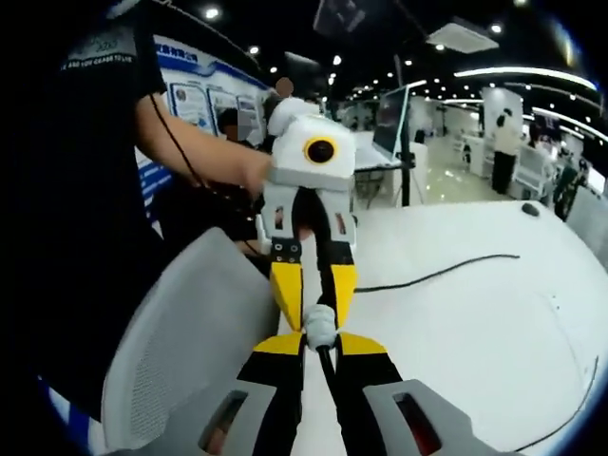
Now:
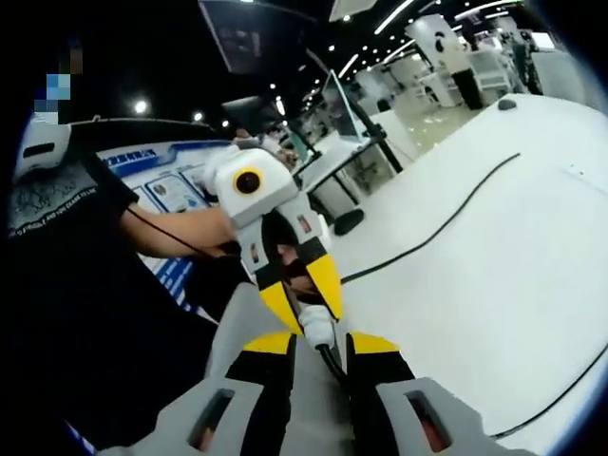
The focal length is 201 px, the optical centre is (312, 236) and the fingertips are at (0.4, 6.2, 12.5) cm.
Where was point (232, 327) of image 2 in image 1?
[186, 265]
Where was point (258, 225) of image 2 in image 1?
[292, 193]
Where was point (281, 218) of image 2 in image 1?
[318, 201]
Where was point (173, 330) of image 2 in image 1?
[131, 242]
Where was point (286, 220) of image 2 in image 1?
[323, 207]
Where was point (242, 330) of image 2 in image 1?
[196, 274]
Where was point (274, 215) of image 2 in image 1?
[311, 194]
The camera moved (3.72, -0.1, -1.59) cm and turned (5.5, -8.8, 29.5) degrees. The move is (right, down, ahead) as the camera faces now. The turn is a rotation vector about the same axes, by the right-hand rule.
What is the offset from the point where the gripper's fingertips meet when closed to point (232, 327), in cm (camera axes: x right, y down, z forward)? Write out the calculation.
In image 1: (186, 265)
Lens distortion: noticeable, but triangulation still works here
Without the rotation = (186, 265) rotated by (-5.5, 8.8, -29.5) degrees = (254, 330)
Disparity in x = 254 - 232 = 22 px
Pixels from centre = 254 - 312 = -58 px
Depth = (focal length * move right - pixels from centre * move ahead) / disparity = (201 * 3.72 - (-58) * (-1.59)) / 22 = (747.72 - 92.22) / 22 = 655.5 / 22 = 29.8 cm
Right of the camera ≈ -13.6 cm
Down from the camera ≈ 15.5 cm
Offset = (right, down, depth) - fingertips = (-13.6, 15.5, 29.8) - (0.4, 6.2, 12.5) = (-14.0, 9.3, 17.3) cm
Between the fingers? no
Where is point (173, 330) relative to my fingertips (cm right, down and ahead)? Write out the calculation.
In image 1: (131, 242)
Lens distortion: too large to triangulate
Depth ≈ 22.8 cm
Right of the camera ≈ -21.2 cm
Down from the camera ≈ 14.3 cm
Offset = (right, down, depth) - fingertips = (-21.2, 14.3, 22.8) - (0.4, 6.2, 12.5) = (-21.6, 8.1, 10.3) cm
Between the fingers? no
